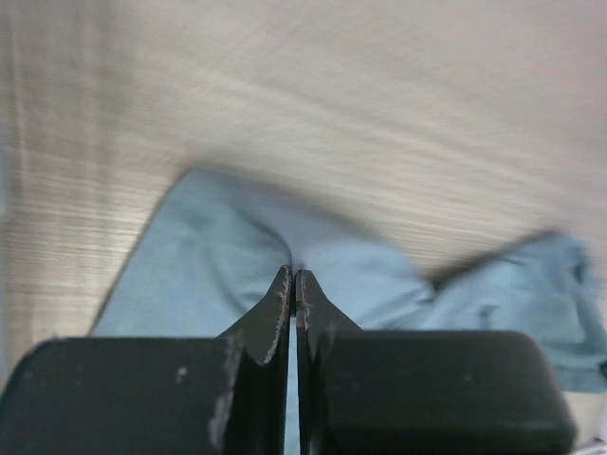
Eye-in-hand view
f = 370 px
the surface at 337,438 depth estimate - 3.3 centimetres
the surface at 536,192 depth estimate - 39.0 centimetres
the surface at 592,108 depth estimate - 38.9 centimetres
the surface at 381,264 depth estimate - 30.4 centimetres
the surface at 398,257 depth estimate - 30.6 centimetres
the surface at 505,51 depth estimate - 31.7 centimetres
